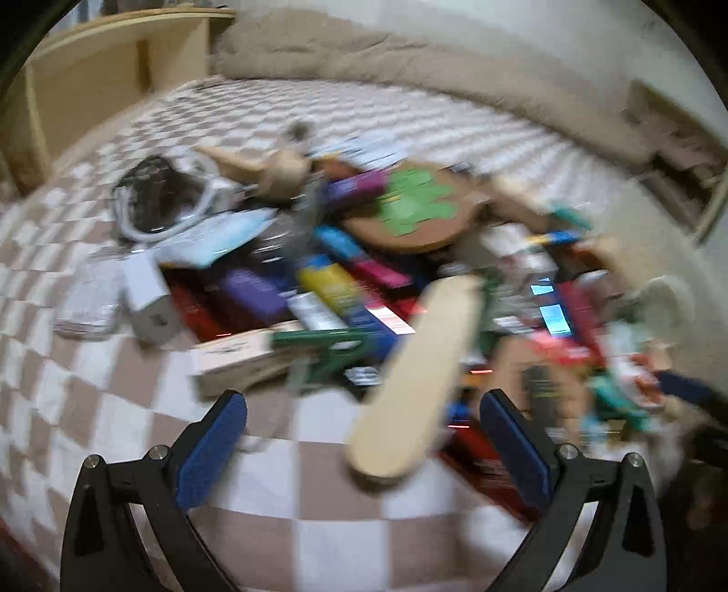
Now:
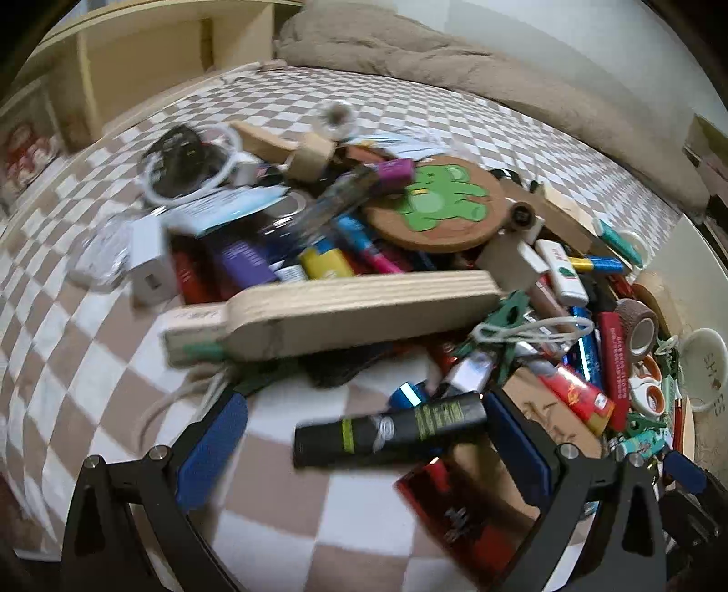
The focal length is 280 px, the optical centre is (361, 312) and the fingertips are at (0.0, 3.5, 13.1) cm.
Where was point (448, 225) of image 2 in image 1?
[425, 226]
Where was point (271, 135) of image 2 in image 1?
[235, 156]
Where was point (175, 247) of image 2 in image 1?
[169, 281]
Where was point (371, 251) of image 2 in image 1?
[359, 260]
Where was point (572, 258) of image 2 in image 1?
[534, 236]
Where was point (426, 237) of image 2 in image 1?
[408, 240]
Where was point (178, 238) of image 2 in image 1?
[171, 272]
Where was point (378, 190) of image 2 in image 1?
[356, 201]
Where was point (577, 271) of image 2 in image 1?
[541, 247]
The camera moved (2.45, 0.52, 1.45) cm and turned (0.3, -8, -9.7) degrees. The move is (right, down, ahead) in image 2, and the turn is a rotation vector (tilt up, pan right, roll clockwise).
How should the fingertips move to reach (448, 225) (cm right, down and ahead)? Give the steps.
In image 1: (425, 226)
Lens distortion: small
With the camera's turn undone = (425, 226) rotated by (-0.3, 8, 9.7) degrees = (482, 240)
Parallax in x = 482 - 448 = 34 px
Pixels from centre = 482 - 361 = 121 px
Depth = (focal length × move right - pixels from centre × move ahead) / parallax = (280 × 2.45 - 121 × 1.45) / 34 = (686 - 175.45) / 34 = 510.55 / 34 = 15.0 cm
Right of the camera ≈ 5.0 cm
Down from the camera ≈ -5.0 cm
From the fingertips = (right, down, depth) - fingertips = (5.0, -5.0, 15.0) - (0.0, 3.5, 13.1) = (5.0, -8.5, 1.9) cm
Would closing now pinch that exact spot? no
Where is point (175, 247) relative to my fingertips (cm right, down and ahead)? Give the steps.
In image 1: (169, 281)
Lens distortion: large, but it has little effect on this depth
With the camera's turn undone = (169, 281) rotated by (-0.3, 8, 9.7) degrees = (229, 259)
Parallax in x = 229 - 175 = 54 px
Pixels from centre = 229 - 361 = -132 px
Depth = (focal length × move right - pixels from centre × move ahead) / parallax = (280 × 2.45 - (-132) × 1.45) / 54 = (686 - (-191.4)) / 54 = 877.4 / 54 = 16.2 cm
Right of the camera ≈ -13.1 cm
Down from the camera ≈ -4.6 cm
From the fingertips = (right, down, depth) - fingertips = (-13.1, -4.6, 16.2) - (0.0, 3.5, 13.1) = (-13.1, -8.1, 3.1) cm
Would closing now pinch that exact spot? no
